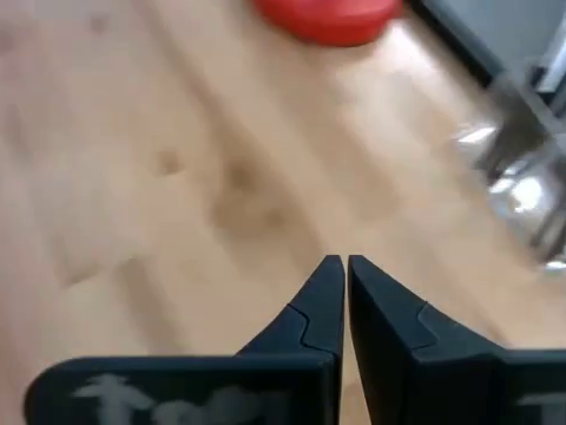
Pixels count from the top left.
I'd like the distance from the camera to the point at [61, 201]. 10.3 in
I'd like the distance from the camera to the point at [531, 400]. 1.3 in
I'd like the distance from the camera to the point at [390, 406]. 2.7 in
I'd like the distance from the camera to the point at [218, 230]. 9.9 in
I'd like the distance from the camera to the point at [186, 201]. 10.4 in
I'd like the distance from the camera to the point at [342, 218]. 10.2 in
